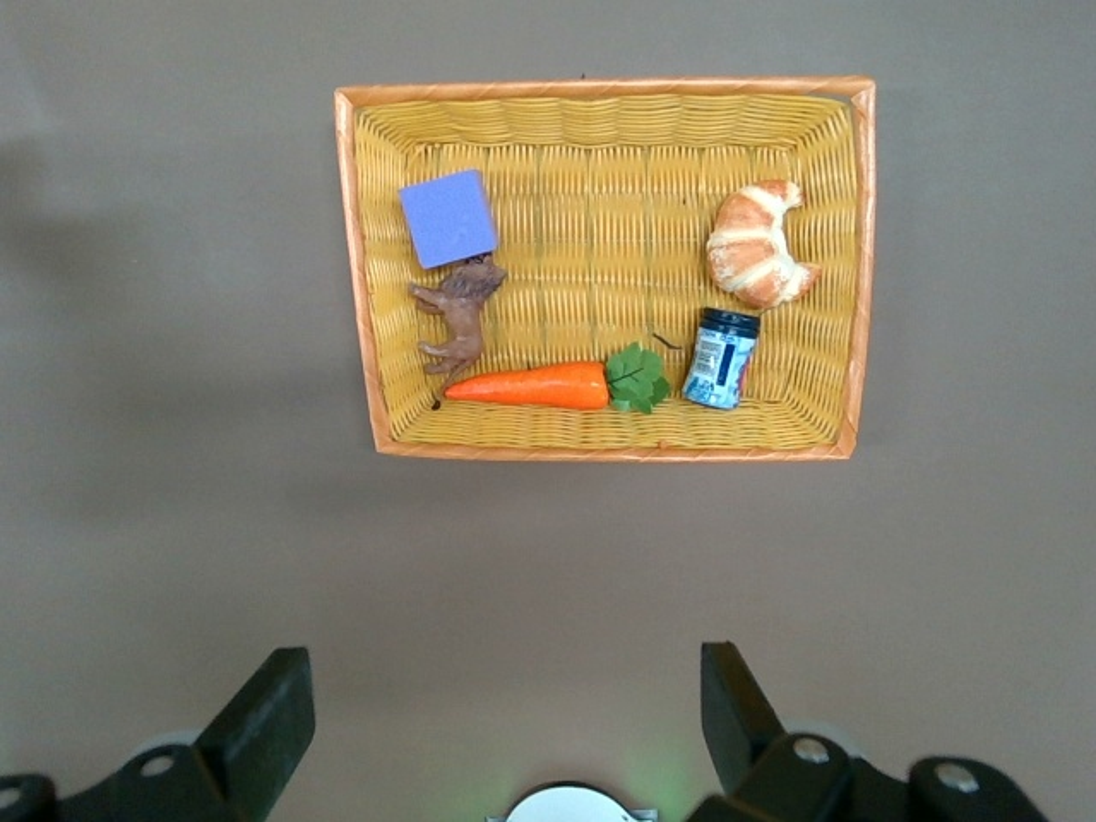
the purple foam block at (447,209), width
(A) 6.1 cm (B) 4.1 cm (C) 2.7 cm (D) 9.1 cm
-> (A) 6.1 cm
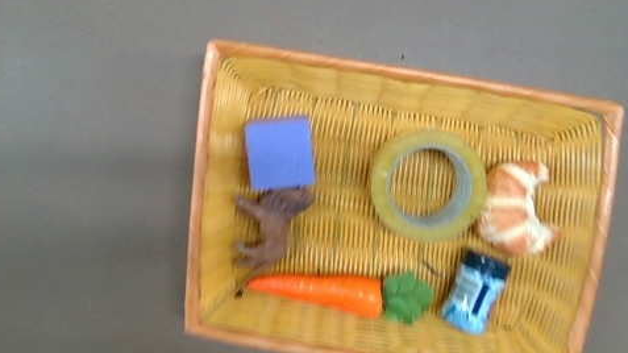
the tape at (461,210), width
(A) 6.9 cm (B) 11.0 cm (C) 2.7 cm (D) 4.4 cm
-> (B) 11.0 cm
